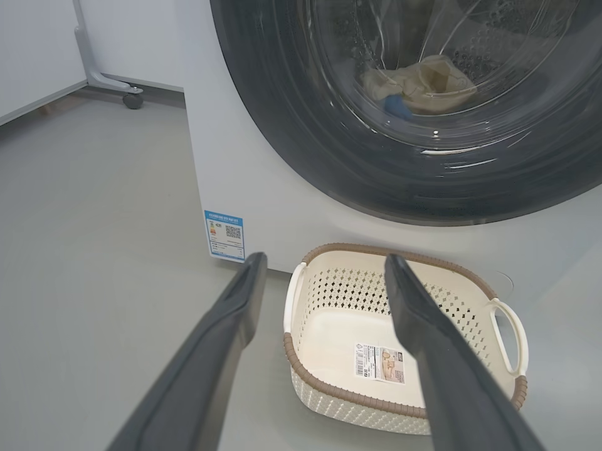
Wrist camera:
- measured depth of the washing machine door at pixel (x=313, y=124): 34.4 cm
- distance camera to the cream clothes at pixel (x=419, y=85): 38.4 cm
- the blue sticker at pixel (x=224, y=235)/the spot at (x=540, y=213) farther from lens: The blue sticker at pixel (x=224, y=235)
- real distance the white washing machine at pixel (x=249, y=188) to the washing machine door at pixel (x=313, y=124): 14.9 cm
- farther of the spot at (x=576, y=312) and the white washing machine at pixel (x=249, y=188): The spot at (x=576, y=312)
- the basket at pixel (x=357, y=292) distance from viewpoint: 50.6 cm
